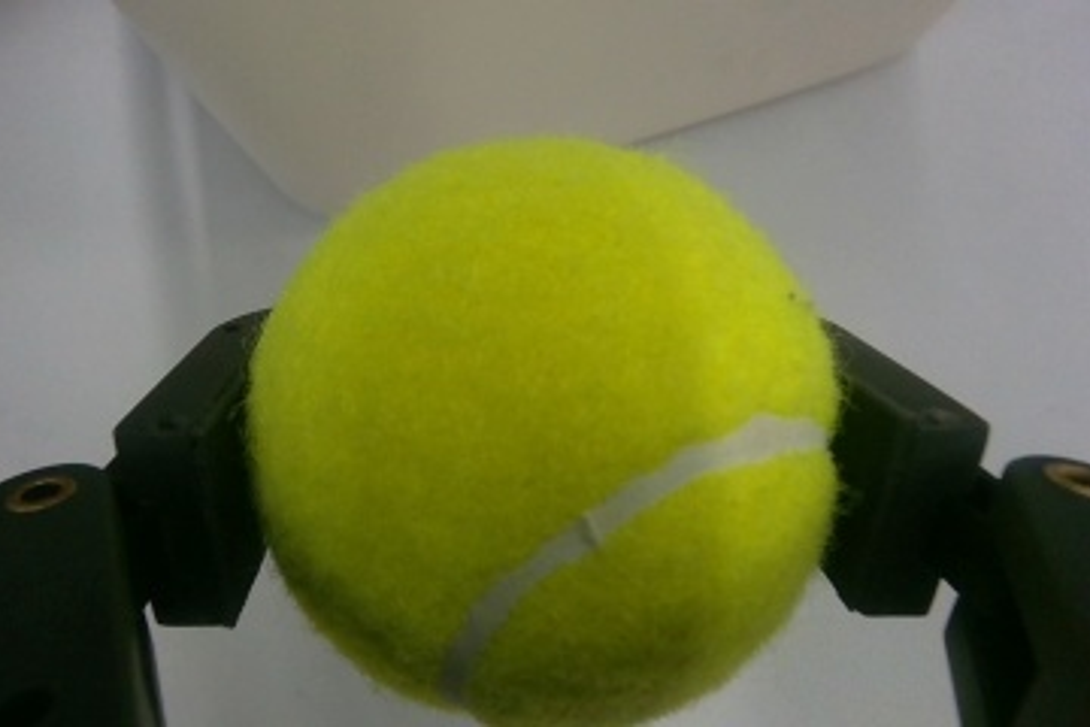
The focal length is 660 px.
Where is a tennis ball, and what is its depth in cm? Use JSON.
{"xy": [546, 386], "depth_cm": 5.9}
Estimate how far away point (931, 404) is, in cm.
7.3
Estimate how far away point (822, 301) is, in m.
0.226
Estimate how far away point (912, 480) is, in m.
0.072
